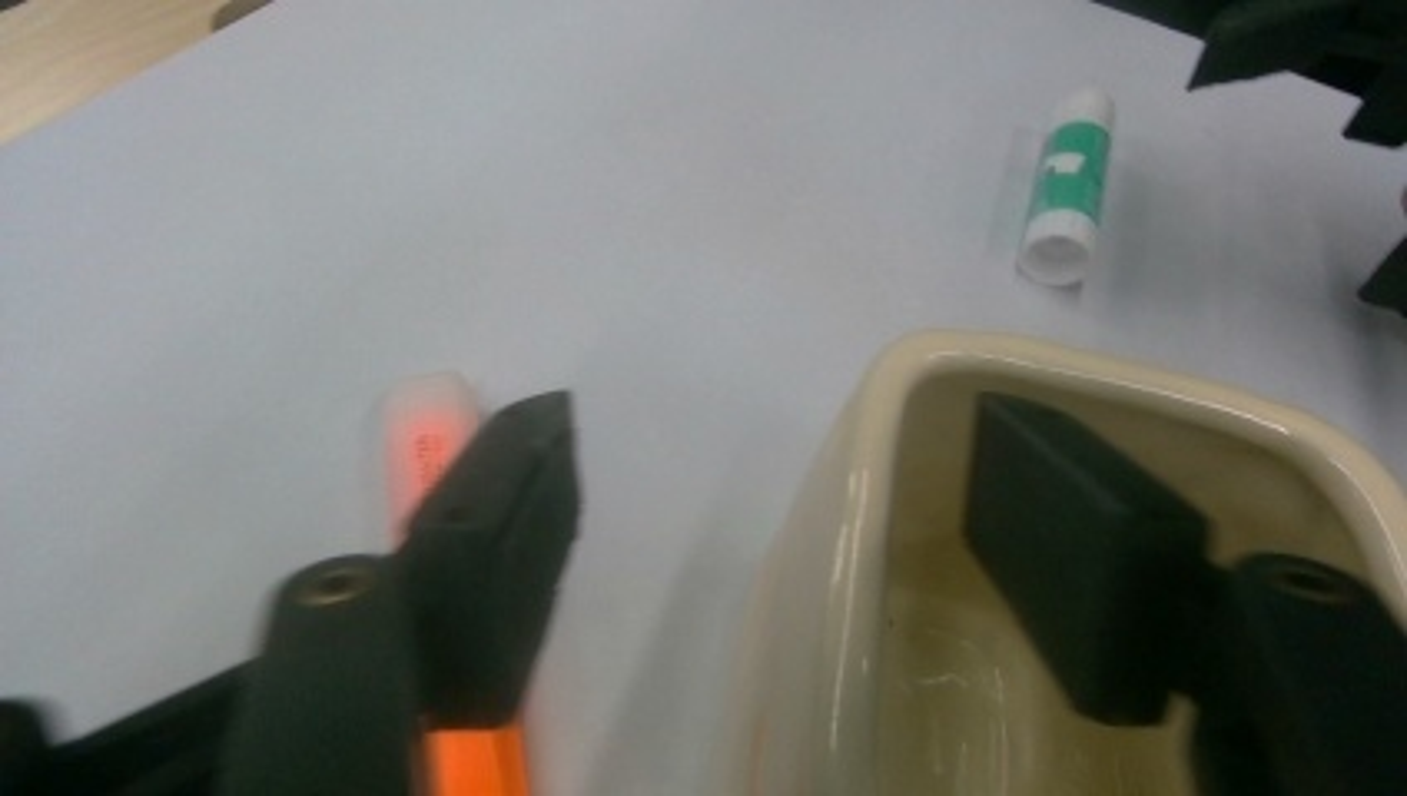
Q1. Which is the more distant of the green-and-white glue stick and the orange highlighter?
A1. green-and-white glue stick

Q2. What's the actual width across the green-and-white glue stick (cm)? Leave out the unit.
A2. 2.3

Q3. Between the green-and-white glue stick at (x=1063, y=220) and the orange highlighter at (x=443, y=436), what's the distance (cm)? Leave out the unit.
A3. 22.1

